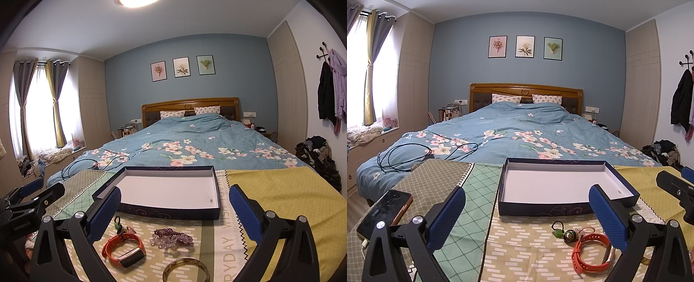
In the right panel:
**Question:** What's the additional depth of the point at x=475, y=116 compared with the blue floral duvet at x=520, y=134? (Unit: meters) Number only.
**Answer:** 0.73

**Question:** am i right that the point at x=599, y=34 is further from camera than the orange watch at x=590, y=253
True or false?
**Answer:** true

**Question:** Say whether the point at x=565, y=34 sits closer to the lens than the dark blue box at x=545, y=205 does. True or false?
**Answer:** false

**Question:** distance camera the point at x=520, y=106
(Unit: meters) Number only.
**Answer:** 2.07

